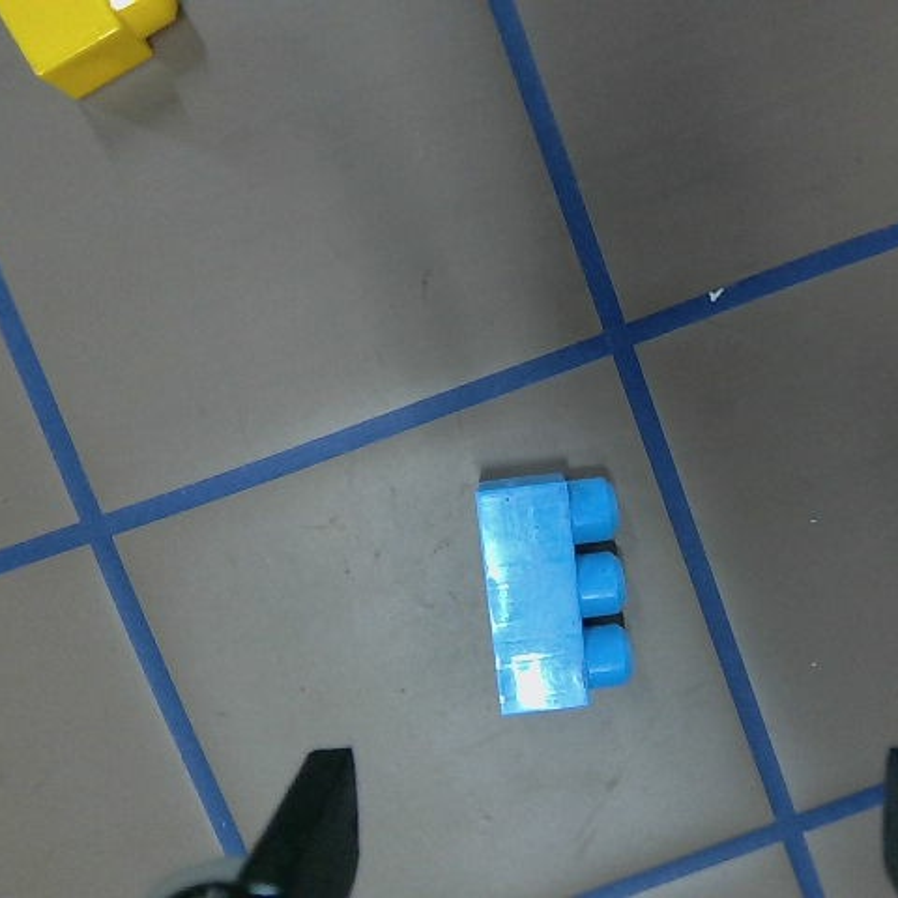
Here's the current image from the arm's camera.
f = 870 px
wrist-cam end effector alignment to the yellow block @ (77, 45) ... left by 196 millimetres and up by 191 millimetres
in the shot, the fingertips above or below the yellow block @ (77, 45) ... below
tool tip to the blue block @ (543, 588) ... 193 millimetres
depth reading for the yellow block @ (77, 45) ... 327 millimetres
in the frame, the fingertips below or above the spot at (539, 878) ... above
